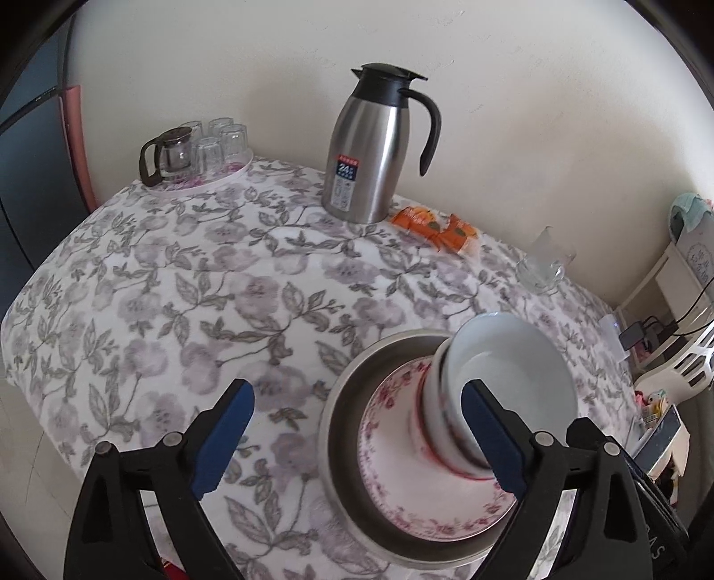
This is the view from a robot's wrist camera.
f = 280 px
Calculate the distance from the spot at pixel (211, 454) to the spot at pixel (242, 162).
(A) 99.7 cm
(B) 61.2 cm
B
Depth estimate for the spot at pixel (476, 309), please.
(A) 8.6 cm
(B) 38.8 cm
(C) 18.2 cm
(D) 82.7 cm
B
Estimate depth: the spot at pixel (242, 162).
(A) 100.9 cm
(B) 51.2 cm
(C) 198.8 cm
B
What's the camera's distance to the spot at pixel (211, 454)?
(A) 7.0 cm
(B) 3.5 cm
A
